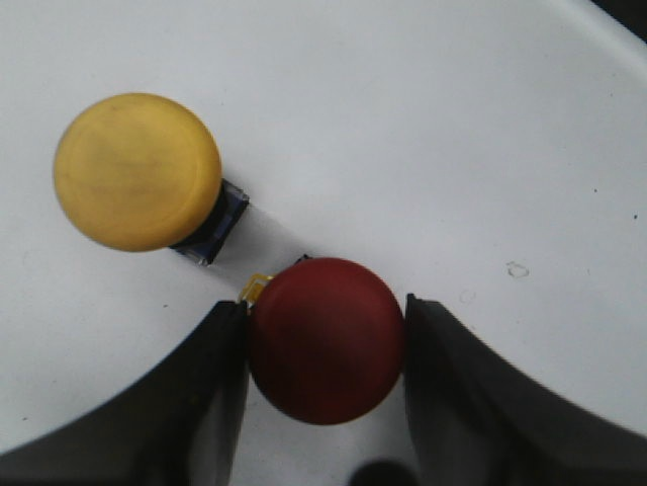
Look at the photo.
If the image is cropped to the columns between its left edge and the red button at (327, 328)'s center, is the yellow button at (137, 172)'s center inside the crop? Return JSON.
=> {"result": "yes"}
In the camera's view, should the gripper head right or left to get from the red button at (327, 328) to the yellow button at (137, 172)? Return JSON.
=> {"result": "left"}
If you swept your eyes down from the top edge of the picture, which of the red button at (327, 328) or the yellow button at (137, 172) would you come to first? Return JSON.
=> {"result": "the yellow button"}
